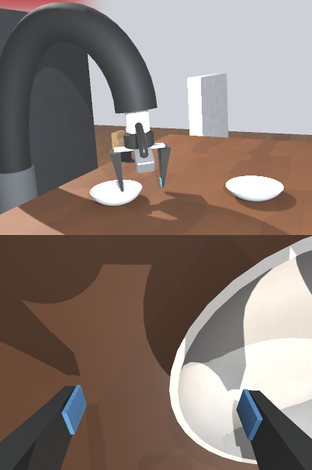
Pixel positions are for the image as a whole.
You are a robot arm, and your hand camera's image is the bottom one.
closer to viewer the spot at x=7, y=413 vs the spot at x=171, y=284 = spot at x=171, y=284
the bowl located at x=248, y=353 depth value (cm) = 8
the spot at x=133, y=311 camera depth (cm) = 8
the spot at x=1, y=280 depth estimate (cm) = 7
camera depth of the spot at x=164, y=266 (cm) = 7
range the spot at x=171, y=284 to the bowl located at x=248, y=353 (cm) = 4
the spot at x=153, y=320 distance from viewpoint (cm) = 8
